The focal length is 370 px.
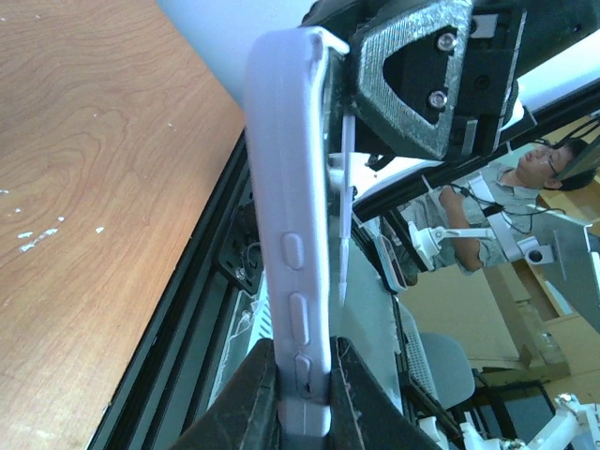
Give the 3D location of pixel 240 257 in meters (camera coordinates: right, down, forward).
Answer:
(-0.069, 0.038, 0.451)

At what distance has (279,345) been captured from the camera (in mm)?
74

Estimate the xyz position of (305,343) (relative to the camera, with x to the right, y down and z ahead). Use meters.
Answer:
(0.002, 0.023, 0.072)

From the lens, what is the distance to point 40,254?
0.264m

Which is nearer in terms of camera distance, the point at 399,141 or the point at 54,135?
the point at 399,141

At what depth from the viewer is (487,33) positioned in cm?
15.7

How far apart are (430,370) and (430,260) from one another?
463 mm

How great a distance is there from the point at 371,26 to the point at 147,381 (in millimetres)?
295

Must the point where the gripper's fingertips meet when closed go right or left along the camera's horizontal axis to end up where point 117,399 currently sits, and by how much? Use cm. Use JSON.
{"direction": "left", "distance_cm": 13.2}

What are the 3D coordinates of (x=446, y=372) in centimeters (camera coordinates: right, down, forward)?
(48.3, 47.2, 117.4)

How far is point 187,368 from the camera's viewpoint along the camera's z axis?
0.323 m

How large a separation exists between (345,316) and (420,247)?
87.1cm

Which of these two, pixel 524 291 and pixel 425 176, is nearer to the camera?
pixel 425 176

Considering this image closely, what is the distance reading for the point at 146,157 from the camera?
0.407 m

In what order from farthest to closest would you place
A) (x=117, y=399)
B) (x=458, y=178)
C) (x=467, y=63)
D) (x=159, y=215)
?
1. (x=458, y=178)
2. (x=159, y=215)
3. (x=117, y=399)
4. (x=467, y=63)

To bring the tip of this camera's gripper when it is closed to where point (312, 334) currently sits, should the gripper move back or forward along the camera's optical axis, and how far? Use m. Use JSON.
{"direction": "back", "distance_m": 0.025}

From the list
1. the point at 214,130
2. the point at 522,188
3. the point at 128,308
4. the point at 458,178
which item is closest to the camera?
the point at 128,308

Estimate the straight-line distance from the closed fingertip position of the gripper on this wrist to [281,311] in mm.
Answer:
31

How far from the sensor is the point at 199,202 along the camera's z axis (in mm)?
451

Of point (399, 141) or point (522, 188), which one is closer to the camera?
point (399, 141)

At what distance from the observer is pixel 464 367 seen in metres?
1.200

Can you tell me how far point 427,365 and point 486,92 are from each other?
3.834 ft

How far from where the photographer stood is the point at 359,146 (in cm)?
17.8

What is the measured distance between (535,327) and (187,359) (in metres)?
3.231

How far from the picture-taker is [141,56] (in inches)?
19.03

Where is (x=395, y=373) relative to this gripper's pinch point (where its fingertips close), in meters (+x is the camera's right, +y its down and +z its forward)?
(0.198, 0.265, 0.647)

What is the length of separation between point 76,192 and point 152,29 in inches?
13.68
